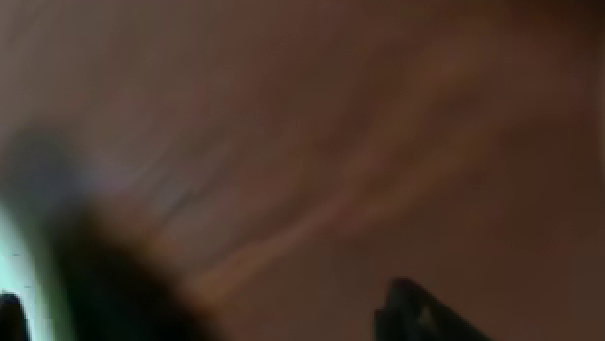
depth reading for the point at (487, 162) (inches) = 8
farther from viewpoint the point at (200, 160) vs the point at (113, 52) = point at (113, 52)
camera depth of the point at (12, 186) (inches) = 16
